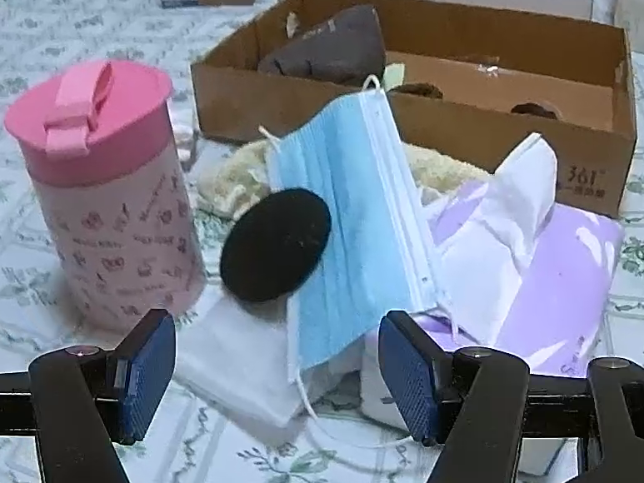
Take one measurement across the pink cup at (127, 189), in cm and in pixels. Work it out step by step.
True size ≈ 8.1 cm
Endpoints: (45, 221), (182, 168)
Size in the image = √((182 − 45)² + (221 − 168)²) = 147 px
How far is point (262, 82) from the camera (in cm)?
45.9
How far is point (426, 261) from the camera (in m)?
0.272
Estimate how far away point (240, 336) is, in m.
0.346
